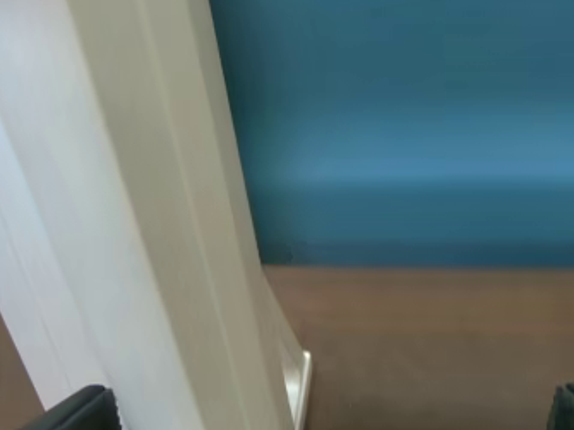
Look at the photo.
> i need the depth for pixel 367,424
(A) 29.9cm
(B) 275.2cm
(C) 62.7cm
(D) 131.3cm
(A) 29.9cm
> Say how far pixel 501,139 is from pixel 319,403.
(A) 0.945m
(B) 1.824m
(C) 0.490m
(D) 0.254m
(D) 0.254m
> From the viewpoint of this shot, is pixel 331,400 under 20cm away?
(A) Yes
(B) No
(B) No
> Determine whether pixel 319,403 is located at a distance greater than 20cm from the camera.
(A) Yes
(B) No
(A) Yes
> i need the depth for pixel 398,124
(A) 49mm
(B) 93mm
(B) 93mm
